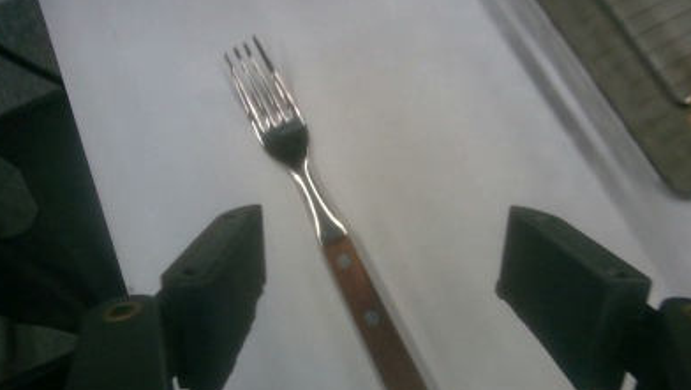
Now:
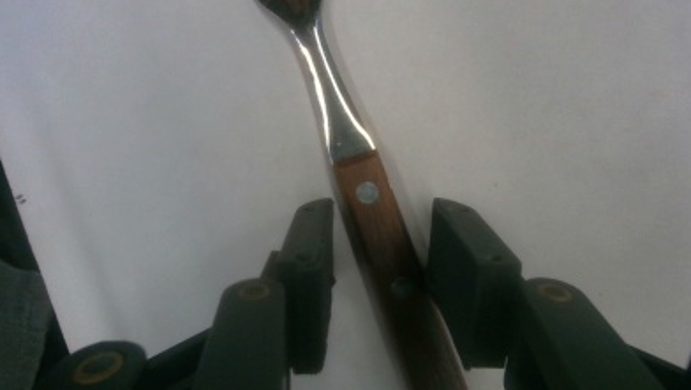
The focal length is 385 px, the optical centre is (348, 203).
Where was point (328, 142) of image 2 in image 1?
[319, 233]
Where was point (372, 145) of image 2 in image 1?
[345, 231]
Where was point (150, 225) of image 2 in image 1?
hidden
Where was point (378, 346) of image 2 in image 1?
[364, 365]
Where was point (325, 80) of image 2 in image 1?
[313, 195]
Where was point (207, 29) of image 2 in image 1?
[241, 175]
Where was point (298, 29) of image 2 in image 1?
[294, 167]
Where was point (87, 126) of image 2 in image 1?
[171, 239]
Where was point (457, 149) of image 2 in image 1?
[398, 228]
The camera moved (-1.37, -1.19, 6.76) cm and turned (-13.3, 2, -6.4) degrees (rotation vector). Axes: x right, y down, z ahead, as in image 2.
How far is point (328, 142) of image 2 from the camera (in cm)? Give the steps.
Same point in image 1: (319, 233)
Lens distortion: small
Corrected for the turn = (319, 233) rotated by (13.3, -2, 6.4) degrees = (307, 139)
Disparity in x = 307 - 328 = -21 px
Pixels from centre = 307 - 348 = -41 px
Depth = (focal length * move right - pixels from centre * move ahead) / disparity = (385 * (-1.37) - (-41) * 6.76) / (-21) = (-527.45 - (-277.16)) / (-21) = -250.29 / (-21) = 11.9 cm
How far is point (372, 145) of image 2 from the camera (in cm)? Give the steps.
Same point in image 1: (345, 231)
Lens distortion: small
Corrected for the turn = (345, 231) rotated by (13.3, -2, 6.4) degrees = (333, 140)
Disparity in x = 333 - 372 = -39 px
Pixels from centre = 333 - 348 = -15 px
Depth = (focal length * move right - pixels from centre * move ahead) / disparity = (385 * (-1.37) - (-15) * 6.76) / (-39) = (-527.45 - (-101.4)) / (-39) = -426.05 / (-39) = 10.9 cm
